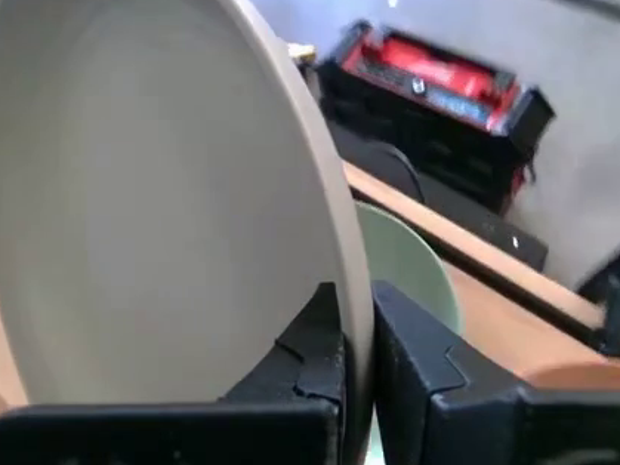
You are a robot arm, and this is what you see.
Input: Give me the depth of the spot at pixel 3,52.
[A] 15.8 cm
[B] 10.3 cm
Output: [A] 15.8 cm
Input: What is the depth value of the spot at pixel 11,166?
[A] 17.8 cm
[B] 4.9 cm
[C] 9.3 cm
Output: [A] 17.8 cm
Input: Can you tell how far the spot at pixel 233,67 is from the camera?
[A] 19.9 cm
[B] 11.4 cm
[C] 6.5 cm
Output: [B] 11.4 cm
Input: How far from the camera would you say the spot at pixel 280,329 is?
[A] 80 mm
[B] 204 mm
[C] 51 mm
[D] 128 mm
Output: [D] 128 mm
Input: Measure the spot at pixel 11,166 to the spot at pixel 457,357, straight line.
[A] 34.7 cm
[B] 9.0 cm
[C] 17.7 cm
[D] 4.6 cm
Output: [C] 17.7 cm
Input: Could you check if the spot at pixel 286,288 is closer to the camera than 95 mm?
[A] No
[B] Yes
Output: [A] No
